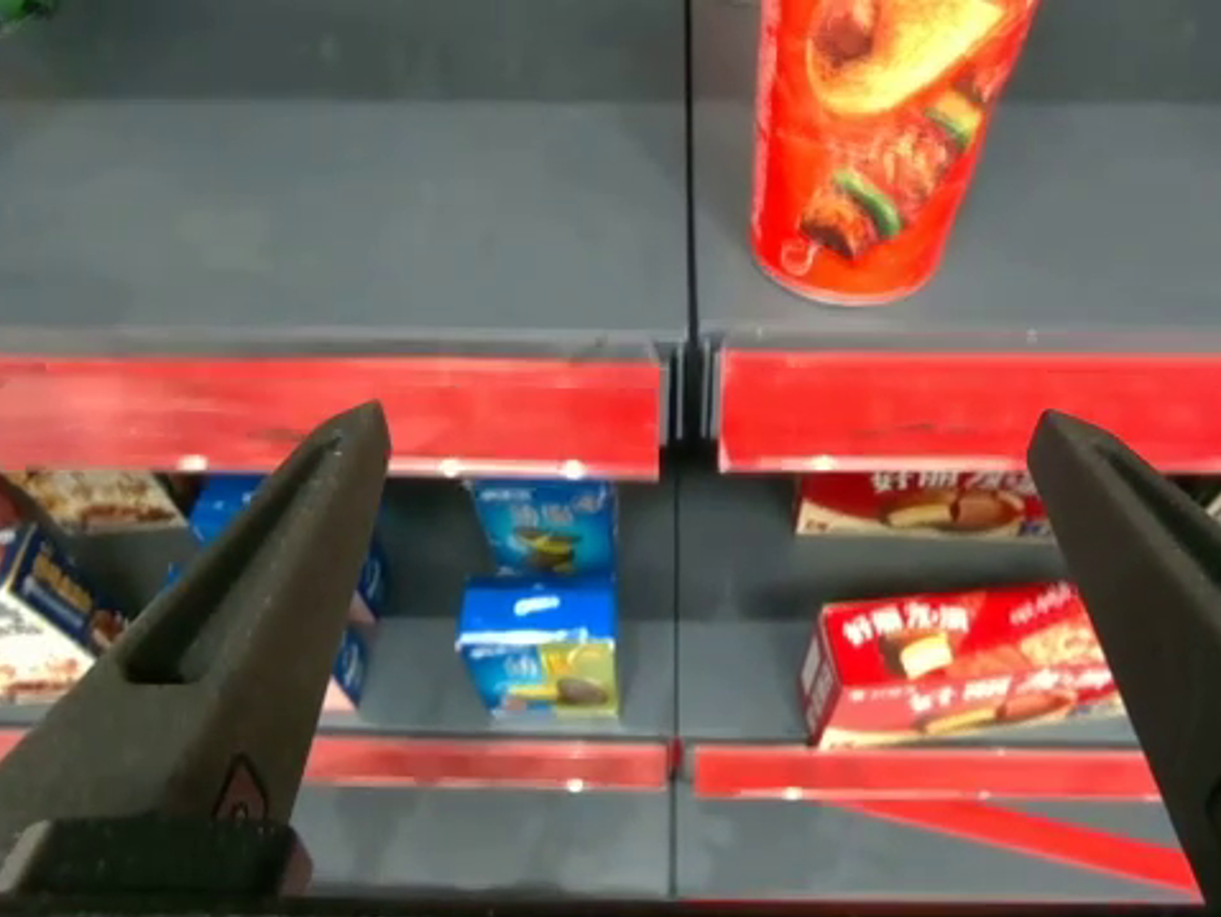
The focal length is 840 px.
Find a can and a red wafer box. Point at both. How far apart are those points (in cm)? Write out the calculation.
Can: pixel (882, 67), depth ≈ 21.7 cm
Red wafer box: pixel (928, 665), depth ≈ 53.3 cm
Difference across the image ≈ 26.1 cm
Depth difference = 53.3 - 21.7 = 31.6 cm
Distance = √(difference across the image² + depth difference²) = √(26.1² + 31.6²) = 41.0 cm
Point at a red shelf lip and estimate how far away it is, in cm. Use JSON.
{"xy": [496, 417], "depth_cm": 28.1}
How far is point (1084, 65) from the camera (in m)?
0.364
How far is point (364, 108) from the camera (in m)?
0.354
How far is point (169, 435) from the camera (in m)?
0.289
